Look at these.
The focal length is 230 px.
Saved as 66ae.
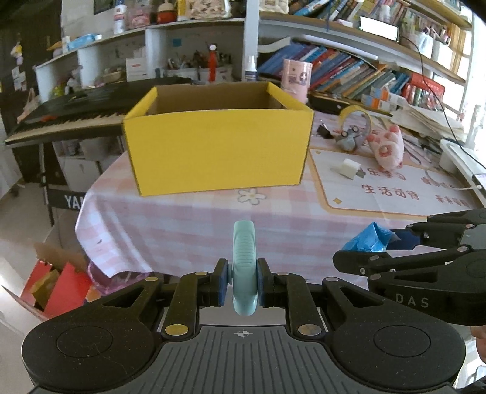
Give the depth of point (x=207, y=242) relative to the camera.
33.3 cm
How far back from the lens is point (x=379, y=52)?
65.0 cm
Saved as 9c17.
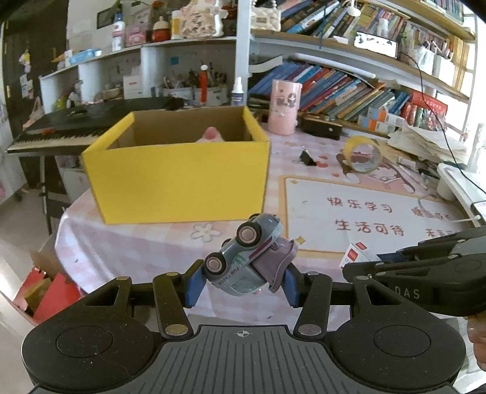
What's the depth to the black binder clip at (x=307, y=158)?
47.5 cm
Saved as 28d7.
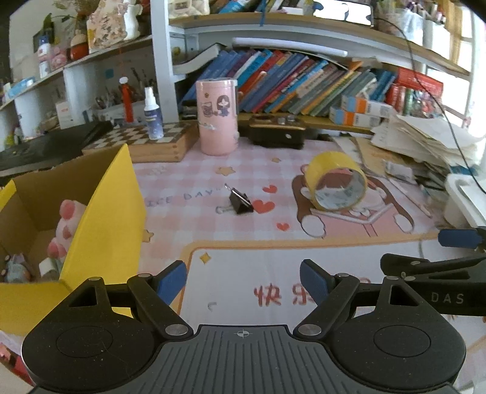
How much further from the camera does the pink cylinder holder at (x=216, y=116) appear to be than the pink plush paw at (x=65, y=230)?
22.4 cm
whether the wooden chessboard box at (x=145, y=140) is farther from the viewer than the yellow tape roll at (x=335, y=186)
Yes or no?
yes
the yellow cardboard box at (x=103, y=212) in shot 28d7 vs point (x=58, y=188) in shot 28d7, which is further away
point (x=58, y=188) in shot 28d7
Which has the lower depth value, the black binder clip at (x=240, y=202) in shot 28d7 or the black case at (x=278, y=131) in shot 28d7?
the black binder clip
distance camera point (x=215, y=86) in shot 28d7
38.1 cm
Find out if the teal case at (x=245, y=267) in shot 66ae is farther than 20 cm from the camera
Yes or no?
no
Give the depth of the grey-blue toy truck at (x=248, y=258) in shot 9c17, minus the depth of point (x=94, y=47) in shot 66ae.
-57.9 cm
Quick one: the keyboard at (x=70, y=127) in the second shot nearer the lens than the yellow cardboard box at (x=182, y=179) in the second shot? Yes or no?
no
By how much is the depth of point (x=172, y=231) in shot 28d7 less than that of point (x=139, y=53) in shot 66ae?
43.0 cm
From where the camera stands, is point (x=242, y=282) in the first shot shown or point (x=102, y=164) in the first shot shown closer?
point (x=242, y=282) in the first shot shown
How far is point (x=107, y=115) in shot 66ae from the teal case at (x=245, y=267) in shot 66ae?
68.8 cm
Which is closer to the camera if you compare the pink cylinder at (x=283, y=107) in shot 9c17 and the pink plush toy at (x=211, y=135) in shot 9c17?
the pink plush toy
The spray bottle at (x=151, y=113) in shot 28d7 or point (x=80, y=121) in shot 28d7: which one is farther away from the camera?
point (x=80, y=121) in shot 28d7
